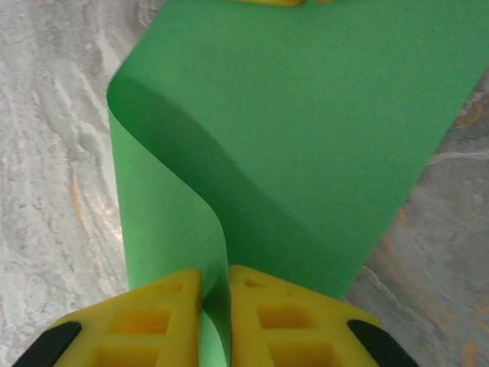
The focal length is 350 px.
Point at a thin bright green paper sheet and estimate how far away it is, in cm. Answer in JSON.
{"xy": [276, 132], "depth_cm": 11.1}
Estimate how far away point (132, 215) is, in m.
0.119
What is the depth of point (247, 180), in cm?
11.4
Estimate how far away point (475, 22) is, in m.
0.095
